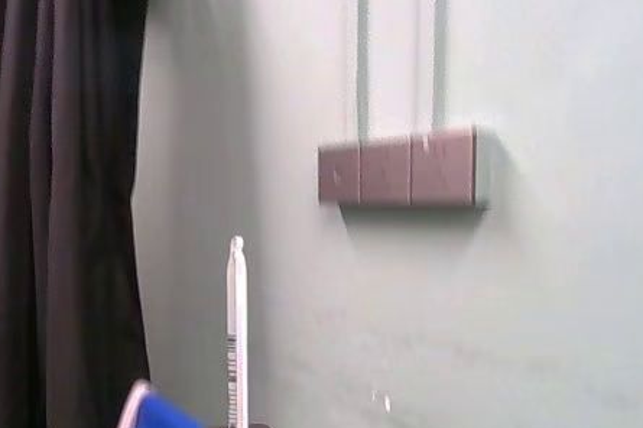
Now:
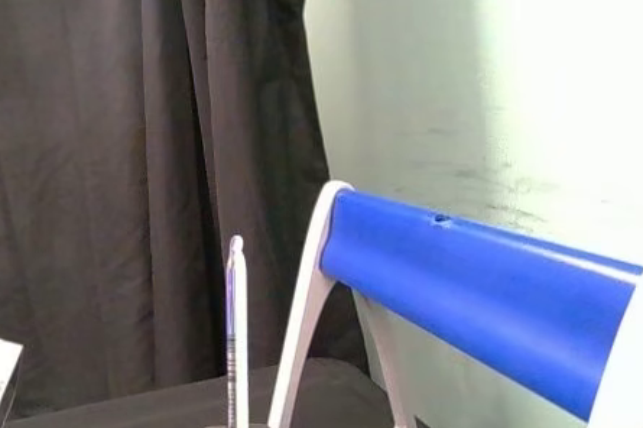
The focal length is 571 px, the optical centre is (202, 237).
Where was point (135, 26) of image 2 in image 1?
out of view
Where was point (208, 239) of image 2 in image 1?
[33, 387]
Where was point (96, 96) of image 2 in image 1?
out of view
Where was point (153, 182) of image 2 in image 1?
out of view
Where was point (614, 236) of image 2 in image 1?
[344, 409]
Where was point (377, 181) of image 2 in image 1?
[185, 337]
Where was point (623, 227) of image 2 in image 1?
[349, 403]
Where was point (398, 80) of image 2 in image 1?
[204, 259]
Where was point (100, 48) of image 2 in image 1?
out of view
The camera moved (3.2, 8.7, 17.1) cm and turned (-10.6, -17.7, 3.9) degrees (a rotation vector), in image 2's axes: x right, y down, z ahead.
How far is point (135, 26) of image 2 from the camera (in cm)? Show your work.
In image 1: out of view, so can't triangulate
Depth by eye ~ 104.6 cm
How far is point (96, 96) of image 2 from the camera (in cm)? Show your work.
In image 1: out of view, so can't triangulate
Depth by eye ~ 111.7 cm
